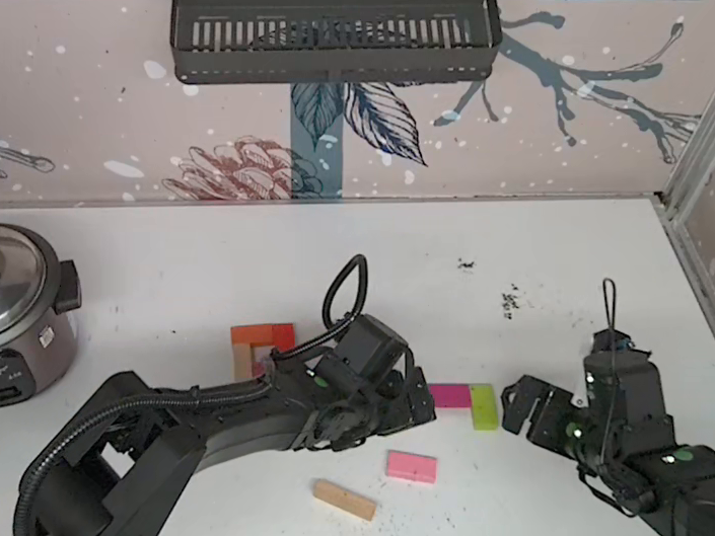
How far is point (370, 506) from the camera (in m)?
0.892
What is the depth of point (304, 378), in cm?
72.4
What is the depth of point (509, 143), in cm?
120.0
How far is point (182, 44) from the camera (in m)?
0.947
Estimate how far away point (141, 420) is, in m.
0.563
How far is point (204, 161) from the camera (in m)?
1.225
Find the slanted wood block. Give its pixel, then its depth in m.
(330, 493), 0.906 m
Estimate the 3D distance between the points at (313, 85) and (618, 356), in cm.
61.2
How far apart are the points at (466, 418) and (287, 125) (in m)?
0.526
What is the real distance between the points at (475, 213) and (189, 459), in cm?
88.7
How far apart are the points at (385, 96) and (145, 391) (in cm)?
74.1
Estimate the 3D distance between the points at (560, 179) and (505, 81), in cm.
23.8
